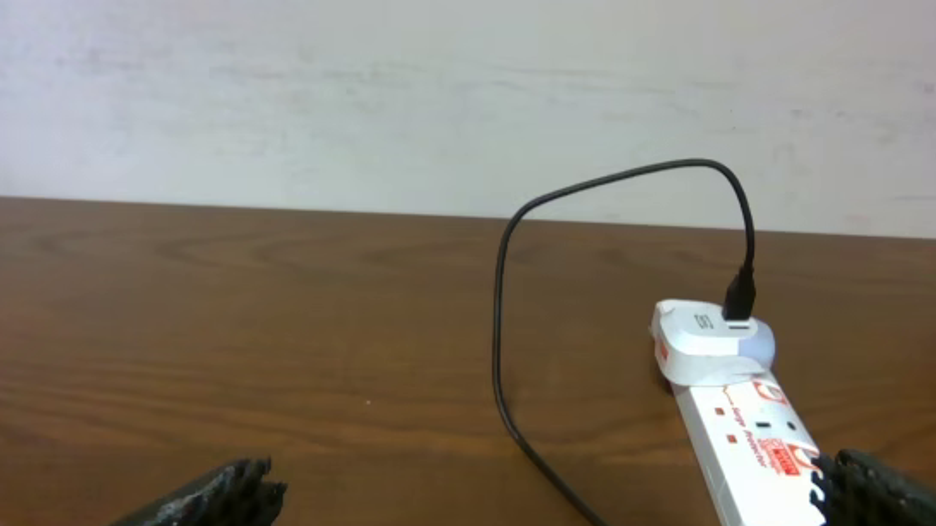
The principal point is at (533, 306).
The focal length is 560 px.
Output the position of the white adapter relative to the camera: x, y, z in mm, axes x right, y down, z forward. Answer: [110, 28, 336]
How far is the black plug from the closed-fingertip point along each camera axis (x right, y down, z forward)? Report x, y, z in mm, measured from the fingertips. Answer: [131, -46, 254]
